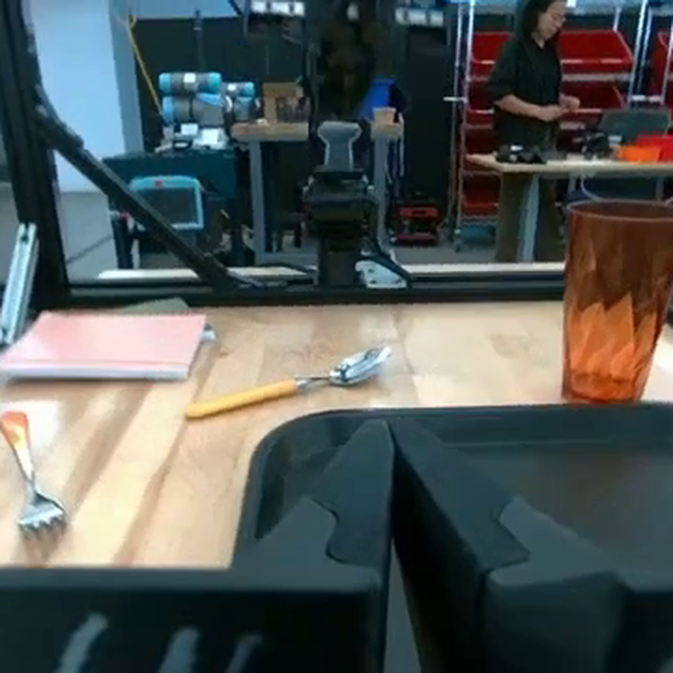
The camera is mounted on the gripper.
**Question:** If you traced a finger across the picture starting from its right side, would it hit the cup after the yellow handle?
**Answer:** No.

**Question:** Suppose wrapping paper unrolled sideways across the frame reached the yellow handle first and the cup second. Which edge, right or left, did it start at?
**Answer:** Left.

